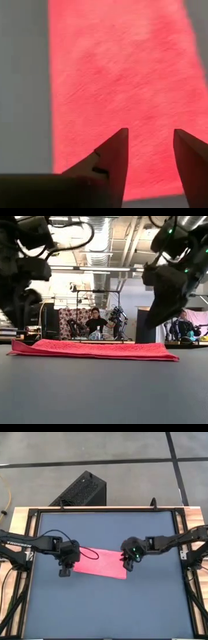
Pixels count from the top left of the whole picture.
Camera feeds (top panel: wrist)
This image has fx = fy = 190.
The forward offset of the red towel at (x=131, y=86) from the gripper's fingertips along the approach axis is 10.3 cm.
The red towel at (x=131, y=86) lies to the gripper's left.
